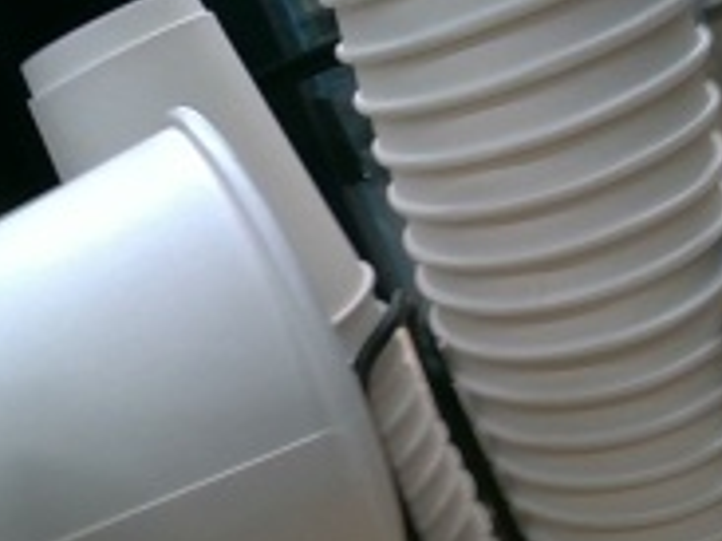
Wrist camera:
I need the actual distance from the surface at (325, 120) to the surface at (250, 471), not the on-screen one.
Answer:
approx. 161.8 centimetres
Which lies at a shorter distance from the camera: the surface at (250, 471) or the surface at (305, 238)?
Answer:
the surface at (250, 471)
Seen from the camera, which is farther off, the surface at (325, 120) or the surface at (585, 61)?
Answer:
the surface at (325, 120)
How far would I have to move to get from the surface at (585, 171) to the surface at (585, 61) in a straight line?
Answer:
approx. 2.4 centimetres
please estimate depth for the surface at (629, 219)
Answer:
approx. 20.8 centimetres
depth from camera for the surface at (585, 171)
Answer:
approx. 20.4 centimetres
